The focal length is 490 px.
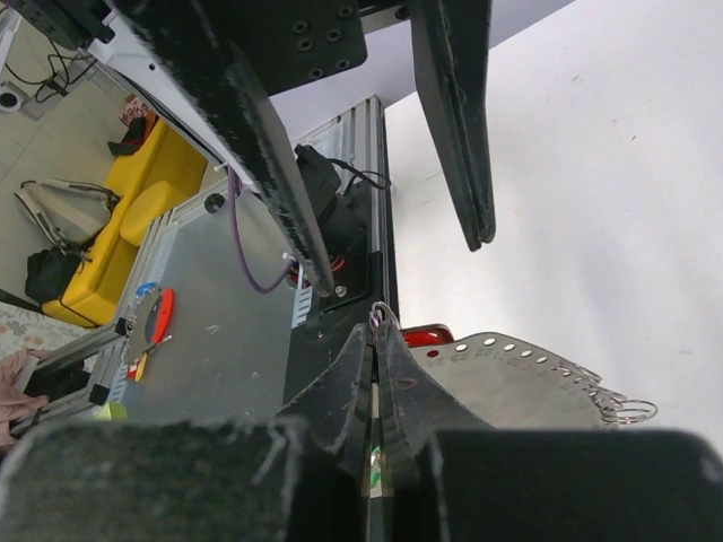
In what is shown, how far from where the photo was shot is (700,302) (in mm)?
348

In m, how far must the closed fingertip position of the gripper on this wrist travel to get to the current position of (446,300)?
0.35

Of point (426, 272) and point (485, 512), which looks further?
point (426, 272)

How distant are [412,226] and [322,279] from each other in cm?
43.5

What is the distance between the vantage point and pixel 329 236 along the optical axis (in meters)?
0.60

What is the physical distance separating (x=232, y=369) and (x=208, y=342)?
8.7 cm

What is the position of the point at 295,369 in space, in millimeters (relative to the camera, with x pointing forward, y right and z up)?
(559, -75, -113)

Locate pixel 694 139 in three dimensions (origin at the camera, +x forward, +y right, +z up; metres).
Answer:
(0.423, 0.299, 0.118)

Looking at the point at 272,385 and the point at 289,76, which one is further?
the point at 272,385

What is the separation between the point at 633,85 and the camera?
0.50 m

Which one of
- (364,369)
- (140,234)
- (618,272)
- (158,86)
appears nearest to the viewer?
(364,369)

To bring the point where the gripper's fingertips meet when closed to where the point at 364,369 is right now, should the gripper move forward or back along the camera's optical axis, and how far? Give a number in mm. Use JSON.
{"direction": "back", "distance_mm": 46}

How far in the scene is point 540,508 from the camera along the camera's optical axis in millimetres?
29

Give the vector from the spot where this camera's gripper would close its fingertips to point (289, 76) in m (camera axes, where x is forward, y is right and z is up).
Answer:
(0.025, -0.030, 0.088)

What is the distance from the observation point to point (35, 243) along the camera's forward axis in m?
2.65

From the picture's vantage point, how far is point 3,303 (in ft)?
7.76

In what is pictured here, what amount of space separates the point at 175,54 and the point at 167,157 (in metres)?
3.15

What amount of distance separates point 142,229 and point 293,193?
2.53 m

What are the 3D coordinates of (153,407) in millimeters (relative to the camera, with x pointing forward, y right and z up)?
(689, -291, -190)

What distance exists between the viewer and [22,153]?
9.043 ft

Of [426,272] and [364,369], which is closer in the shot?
[364,369]

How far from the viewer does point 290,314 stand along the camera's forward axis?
2.045 ft

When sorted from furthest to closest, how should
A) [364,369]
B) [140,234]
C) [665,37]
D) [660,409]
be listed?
[140,234] → [665,37] → [660,409] → [364,369]

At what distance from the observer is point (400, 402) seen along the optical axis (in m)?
0.09

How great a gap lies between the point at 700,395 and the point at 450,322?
8.42 inches

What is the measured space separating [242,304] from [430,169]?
323mm

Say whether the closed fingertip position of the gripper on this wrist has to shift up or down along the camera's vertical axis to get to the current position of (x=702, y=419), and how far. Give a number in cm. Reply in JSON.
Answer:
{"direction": "down", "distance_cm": 7.9}
